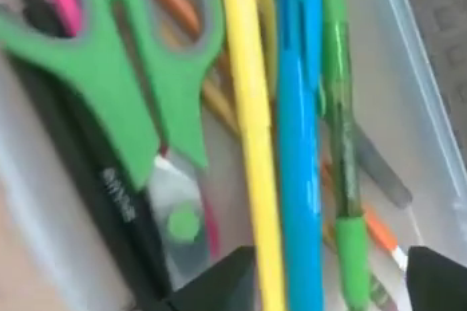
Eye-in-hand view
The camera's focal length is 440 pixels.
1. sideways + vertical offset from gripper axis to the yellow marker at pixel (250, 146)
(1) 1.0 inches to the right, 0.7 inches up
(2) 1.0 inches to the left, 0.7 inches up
2
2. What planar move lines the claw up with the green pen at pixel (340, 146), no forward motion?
0.3 inches to the right, 0.6 inches up
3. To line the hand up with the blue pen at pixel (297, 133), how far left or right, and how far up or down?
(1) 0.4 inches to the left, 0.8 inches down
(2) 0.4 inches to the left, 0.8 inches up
2
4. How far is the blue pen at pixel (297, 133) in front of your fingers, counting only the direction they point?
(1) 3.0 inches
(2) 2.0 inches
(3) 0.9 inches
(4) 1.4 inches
2
